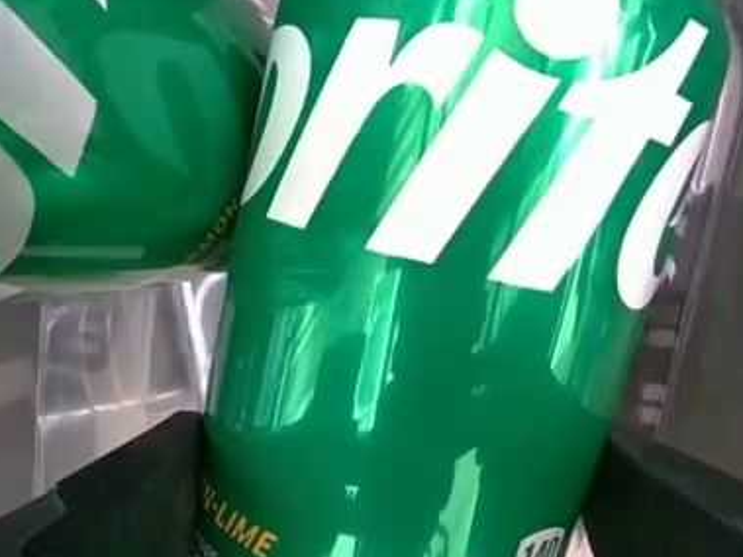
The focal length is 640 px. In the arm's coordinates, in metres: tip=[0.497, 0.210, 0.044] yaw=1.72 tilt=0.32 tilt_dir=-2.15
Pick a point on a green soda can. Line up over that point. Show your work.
Green soda can: pixel (428, 369)
Spot straight below the gripper: (394, 445)
Offset right in the image ≈ 0.008 m
Offset up in the image ≈ 0.019 m
Image right, in the arm's axes = (cos(yaw), sin(yaw)) = (cos(1.72), sin(1.72)) = (-0.149, 0.989)
Image up, in the arm's axes = (-sin(yaw), cos(yaw)) = (-0.989, -0.149)
Move = offset right × image right + offset up × image up = 0.008 × (-0.149, 0.989) + 0.019 × (-0.989, -0.149) = (-0.020, 0.005) m
New position = tip + move = (0.497, 0.210) + (-0.020, 0.005) = (0.477, 0.215) m
Distance to move = √((-0.020)² + 0.005²) = 0.021 m
Lined up before moving (within 0.02 m)? 0.021 ≥ 0.02, so no
